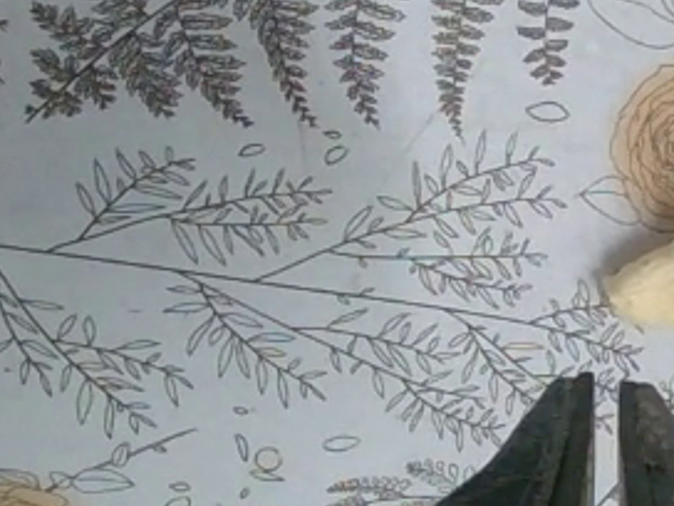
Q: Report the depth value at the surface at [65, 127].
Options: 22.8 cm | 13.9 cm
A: 22.8 cm
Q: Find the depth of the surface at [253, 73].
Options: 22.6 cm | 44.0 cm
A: 22.6 cm
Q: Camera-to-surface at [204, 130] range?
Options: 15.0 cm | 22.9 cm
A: 22.9 cm
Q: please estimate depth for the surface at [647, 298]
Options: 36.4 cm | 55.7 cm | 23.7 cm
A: 23.7 cm
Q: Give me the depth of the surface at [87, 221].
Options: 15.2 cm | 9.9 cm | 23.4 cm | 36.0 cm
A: 23.4 cm
